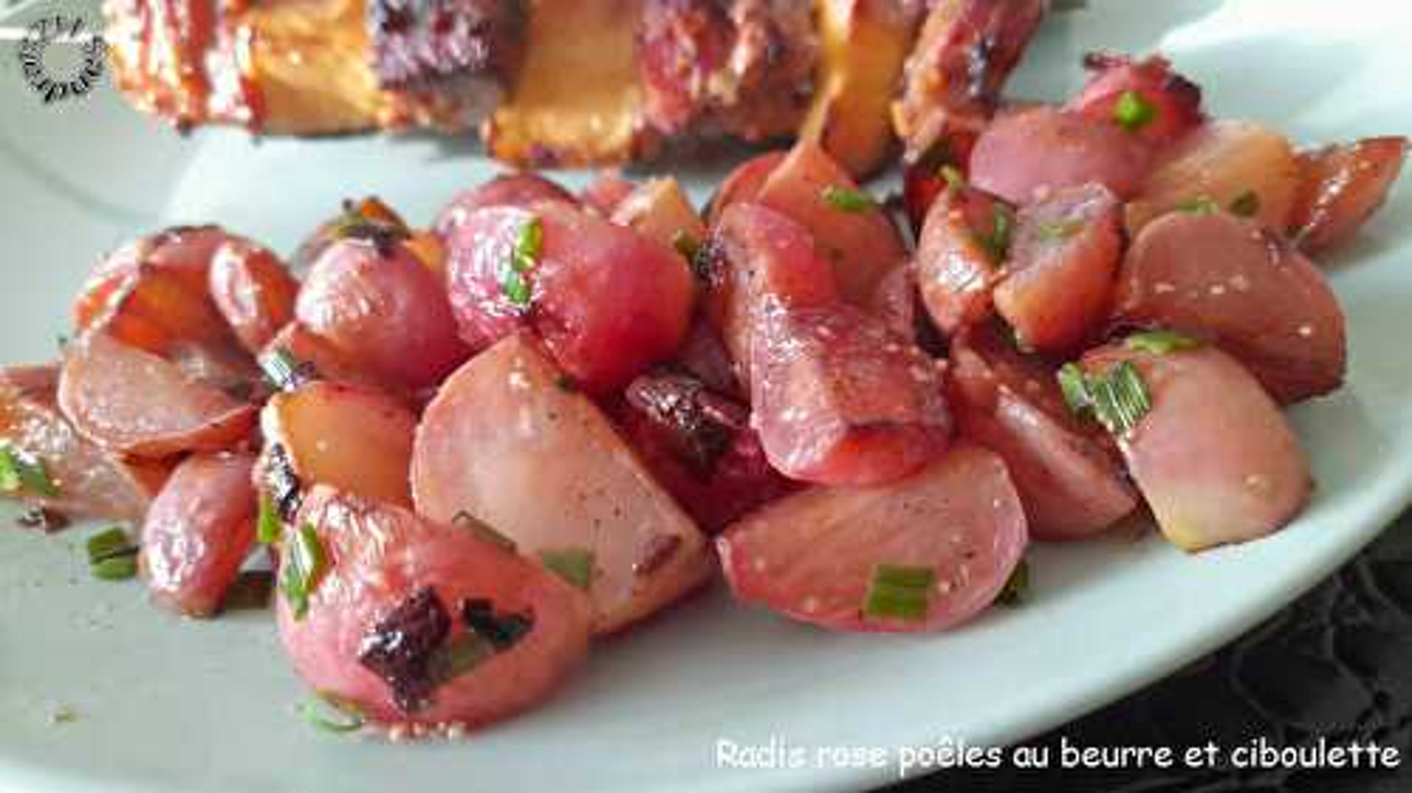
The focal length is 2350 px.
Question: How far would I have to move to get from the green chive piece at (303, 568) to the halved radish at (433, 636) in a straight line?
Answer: About 0.6 in apart.

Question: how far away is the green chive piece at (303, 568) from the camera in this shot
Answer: The camera is 8.1 in from the green chive piece at (303, 568).

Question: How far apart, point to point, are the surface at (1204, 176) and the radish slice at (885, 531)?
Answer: My estimate is 2.4 in.

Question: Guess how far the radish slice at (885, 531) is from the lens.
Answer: Roughly 8.1 in.

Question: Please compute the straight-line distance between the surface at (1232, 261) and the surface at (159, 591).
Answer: roughly 4.2 in

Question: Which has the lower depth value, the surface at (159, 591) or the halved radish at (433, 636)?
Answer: The halved radish at (433, 636) is closest.

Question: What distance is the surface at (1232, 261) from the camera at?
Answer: The camera is 8.5 in from the surface at (1232, 261).

